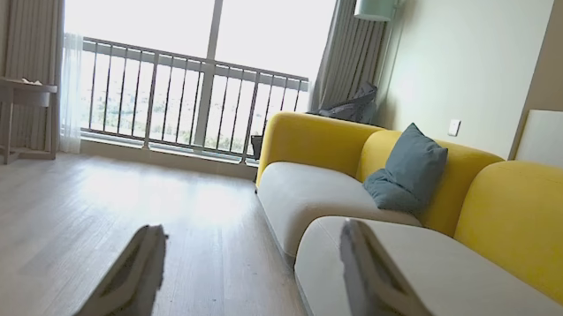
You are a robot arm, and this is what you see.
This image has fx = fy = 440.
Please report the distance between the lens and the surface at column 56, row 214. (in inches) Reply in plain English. From where the picture was taken, the surface at column 56, row 214 is about 80.6in away.
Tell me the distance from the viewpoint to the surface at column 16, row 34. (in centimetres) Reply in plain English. From where the picture was taken, the surface at column 16, row 34 is about 309.3cm away.
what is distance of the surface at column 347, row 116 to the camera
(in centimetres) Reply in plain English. The range from the camera to the surface at column 347, row 116 is 345.8cm.
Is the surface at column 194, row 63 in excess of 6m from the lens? nope
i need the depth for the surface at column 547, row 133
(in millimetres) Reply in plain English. From the lens, the surface at column 547, row 133 is about 1773mm away.
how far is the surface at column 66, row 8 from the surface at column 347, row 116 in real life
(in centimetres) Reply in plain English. distance from the surface at column 347, row 116 to the surface at column 66, row 8 is roughly 225.7cm
